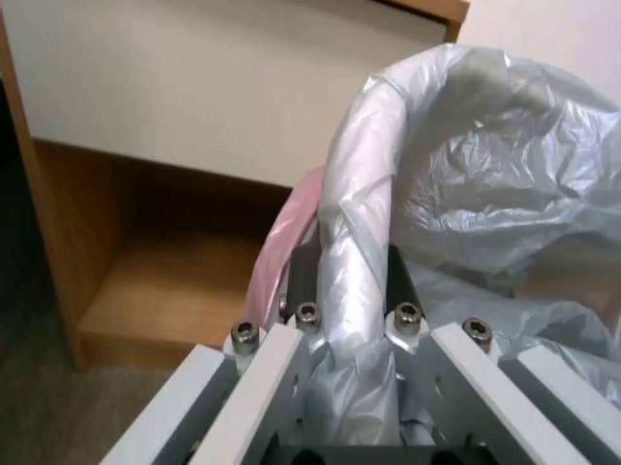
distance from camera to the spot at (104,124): 28.8 centimeters
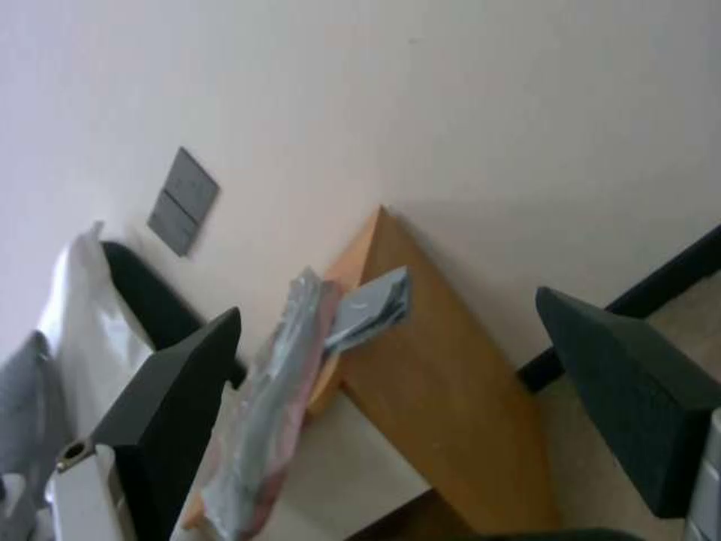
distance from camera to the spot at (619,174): 56.7 centimeters
